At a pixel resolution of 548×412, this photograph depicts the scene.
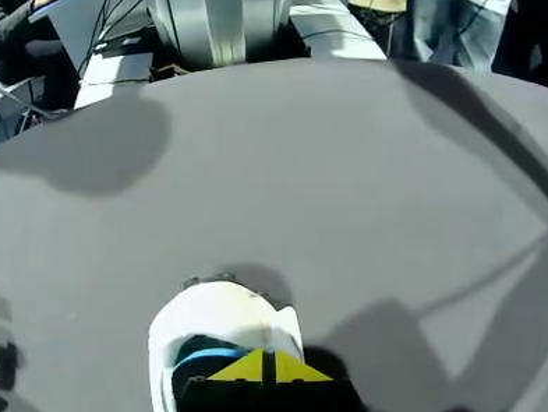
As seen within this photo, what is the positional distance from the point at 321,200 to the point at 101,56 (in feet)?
2.770

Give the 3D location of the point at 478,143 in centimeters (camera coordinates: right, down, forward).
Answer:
(24.7, -8.5, 29.3)

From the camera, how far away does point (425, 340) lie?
19.9 cm

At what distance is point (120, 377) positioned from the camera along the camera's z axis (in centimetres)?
18.1

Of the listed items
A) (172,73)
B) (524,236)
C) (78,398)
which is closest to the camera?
(78,398)

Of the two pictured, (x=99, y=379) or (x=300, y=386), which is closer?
(x=300, y=386)

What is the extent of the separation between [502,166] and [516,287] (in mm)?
149

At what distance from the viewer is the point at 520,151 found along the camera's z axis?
0.973 ft

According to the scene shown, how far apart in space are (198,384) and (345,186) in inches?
8.52

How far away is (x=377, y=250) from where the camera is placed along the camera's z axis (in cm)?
23.2

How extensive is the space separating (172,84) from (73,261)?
0.221m

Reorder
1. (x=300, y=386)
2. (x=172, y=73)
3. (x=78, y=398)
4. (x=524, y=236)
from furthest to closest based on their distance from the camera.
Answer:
(x=172, y=73) → (x=524, y=236) → (x=78, y=398) → (x=300, y=386)

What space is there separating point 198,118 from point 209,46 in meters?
0.396

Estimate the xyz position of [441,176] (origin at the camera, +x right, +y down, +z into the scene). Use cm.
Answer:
(17.0, -3.4, 26.7)

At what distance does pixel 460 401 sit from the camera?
173 mm

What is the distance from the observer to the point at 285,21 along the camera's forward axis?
0.647m

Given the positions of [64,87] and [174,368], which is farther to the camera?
[64,87]

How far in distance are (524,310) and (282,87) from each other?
0.354 m

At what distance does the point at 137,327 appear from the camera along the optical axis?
20.0 cm

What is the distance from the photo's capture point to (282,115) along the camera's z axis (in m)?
0.291

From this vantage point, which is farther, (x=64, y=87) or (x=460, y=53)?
(x=64, y=87)

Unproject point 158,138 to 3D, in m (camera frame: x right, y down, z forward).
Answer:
(-0.116, -0.070, 0.278)

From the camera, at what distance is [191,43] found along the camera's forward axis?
1.949ft
